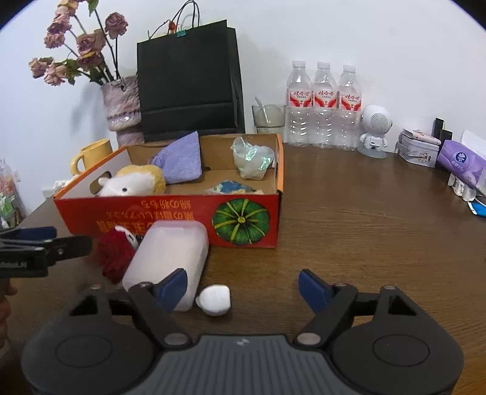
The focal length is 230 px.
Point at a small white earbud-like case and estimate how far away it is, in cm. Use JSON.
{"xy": [214, 300], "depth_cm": 18.4}
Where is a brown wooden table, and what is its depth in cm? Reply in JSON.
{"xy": [364, 213], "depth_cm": 29.7}
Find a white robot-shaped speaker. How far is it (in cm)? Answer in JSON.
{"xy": [374, 129], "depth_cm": 46.1}
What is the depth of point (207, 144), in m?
0.415
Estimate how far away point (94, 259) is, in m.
0.248
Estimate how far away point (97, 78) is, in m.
0.443
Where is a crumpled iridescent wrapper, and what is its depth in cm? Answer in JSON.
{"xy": [251, 158], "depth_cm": 35.8}
